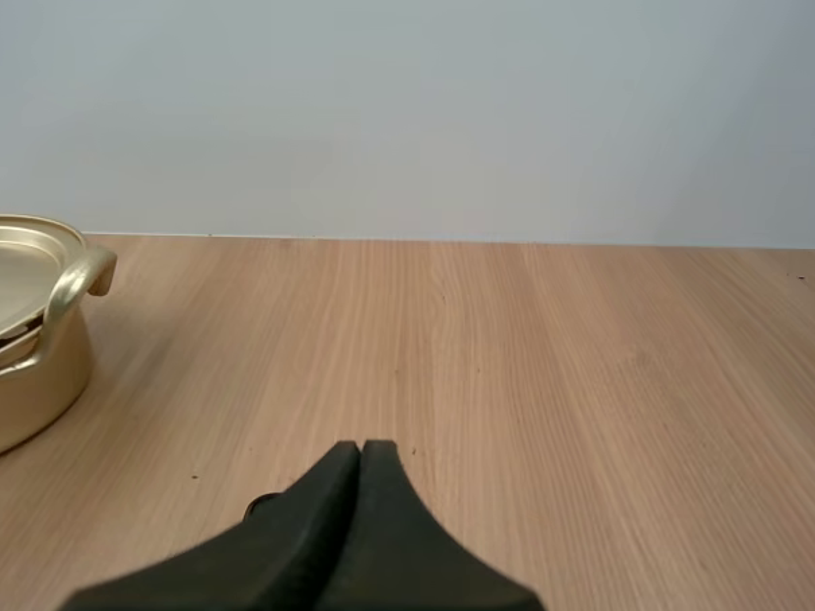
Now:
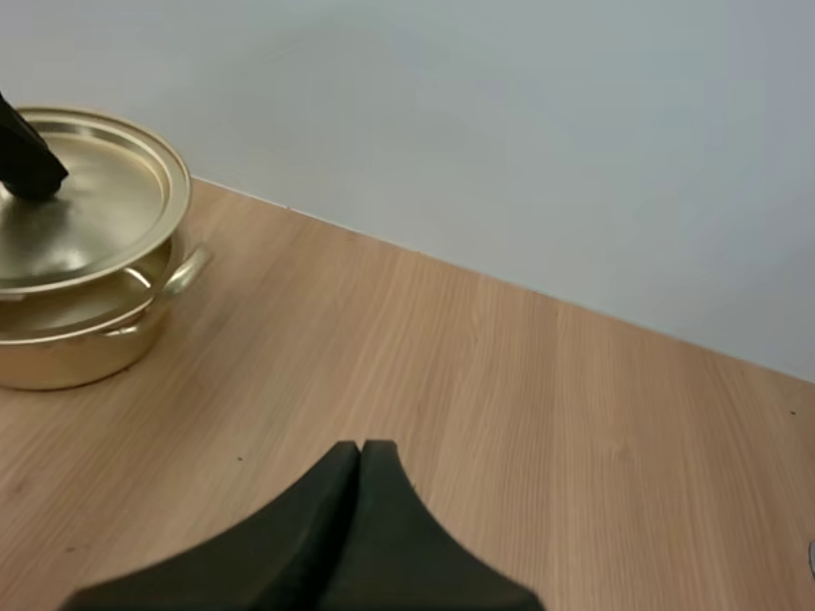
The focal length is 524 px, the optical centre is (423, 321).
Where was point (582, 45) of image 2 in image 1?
out of view
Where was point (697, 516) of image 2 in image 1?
[745, 394]
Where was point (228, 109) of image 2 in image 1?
[115, 146]
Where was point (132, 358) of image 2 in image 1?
[43, 404]
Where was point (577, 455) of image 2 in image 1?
[590, 372]
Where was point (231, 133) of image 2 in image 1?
[126, 172]
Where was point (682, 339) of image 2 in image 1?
[659, 245]
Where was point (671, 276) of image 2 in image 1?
[624, 178]
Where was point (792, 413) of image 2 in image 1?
[800, 278]
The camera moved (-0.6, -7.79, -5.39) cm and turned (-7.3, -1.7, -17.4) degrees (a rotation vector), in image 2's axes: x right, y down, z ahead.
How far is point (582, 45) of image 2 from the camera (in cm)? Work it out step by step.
Same point in image 1: out of view, so can't triangulate
Estimated depth ≈ 37.4 cm
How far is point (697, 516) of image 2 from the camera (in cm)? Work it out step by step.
Same point in image 1: (745, 394)
Lens distortion: small
Corrected for the turn = (745, 394) rotated by (7.3, 1.7, 17.4) degrees = (733, 423)
Parallax in y = 423 - 516 = -93 px
Pixels from centre = 423 - 321 = 102 px
Depth = (focal length × move down - pixels from centre × move ahead) / parallax = (524 × (-7.79) - 102 × (-5.39)) / (-93) = (-4081.96 - (-549.78)) / (-93) = -3532.18 / (-93) = 38.0 cm
